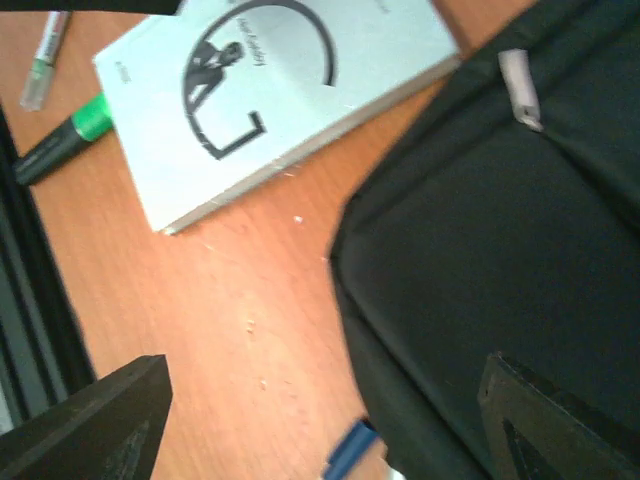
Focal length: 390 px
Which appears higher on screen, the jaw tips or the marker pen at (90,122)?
The marker pen at (90,122).
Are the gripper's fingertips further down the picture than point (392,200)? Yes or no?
Yes.
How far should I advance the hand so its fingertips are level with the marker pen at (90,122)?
224 mm.
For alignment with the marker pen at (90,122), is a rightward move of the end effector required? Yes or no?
No.
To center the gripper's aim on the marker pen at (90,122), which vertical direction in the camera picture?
Up.
